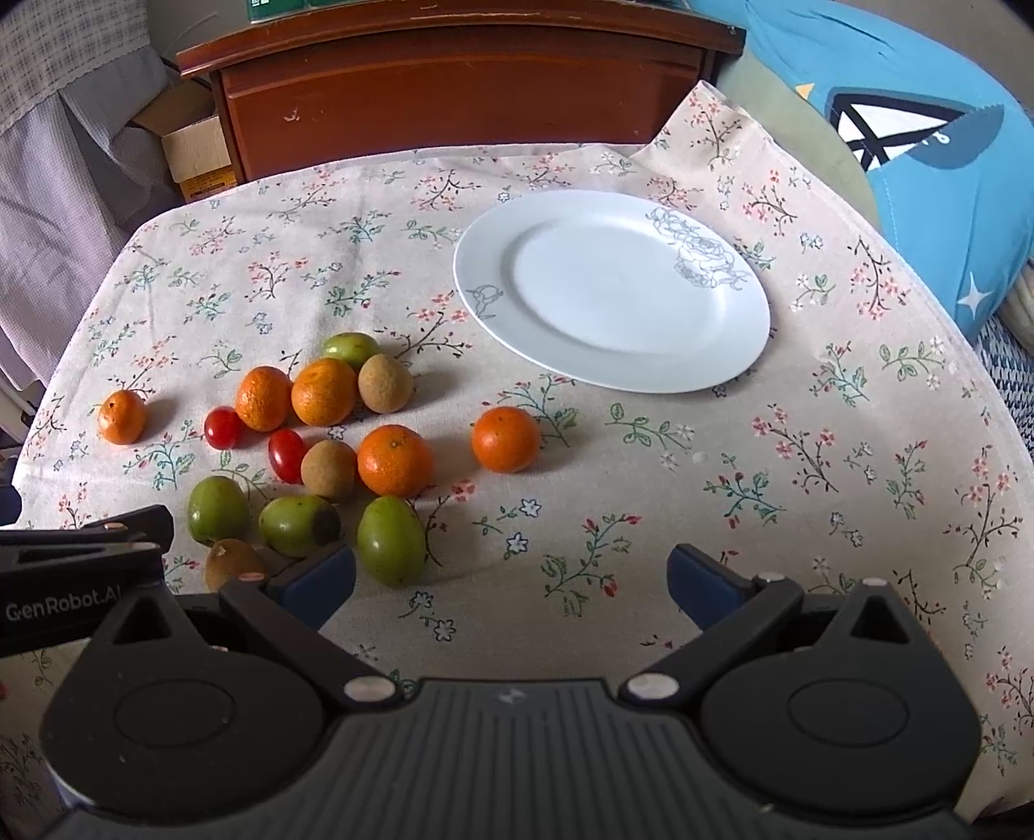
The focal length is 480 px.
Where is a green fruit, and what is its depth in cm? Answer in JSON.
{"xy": [390, 540], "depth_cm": 17.6}
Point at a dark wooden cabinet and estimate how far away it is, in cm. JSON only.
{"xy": [453, 84], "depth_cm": 33.4}
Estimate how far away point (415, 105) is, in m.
0.345
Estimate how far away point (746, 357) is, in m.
0.255
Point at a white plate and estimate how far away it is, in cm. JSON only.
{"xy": [611, 291], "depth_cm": 29.2}
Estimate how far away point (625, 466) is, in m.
0.224
